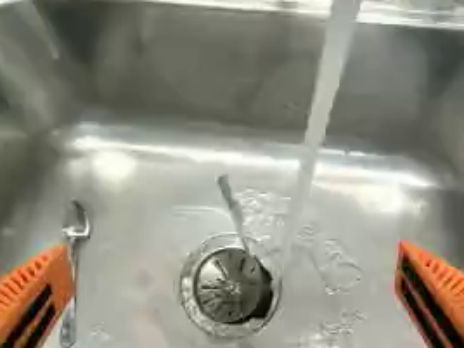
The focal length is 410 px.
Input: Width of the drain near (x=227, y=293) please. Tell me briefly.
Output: 99 mm wide.
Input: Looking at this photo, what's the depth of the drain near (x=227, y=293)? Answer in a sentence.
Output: I'd estimate 472 mm.
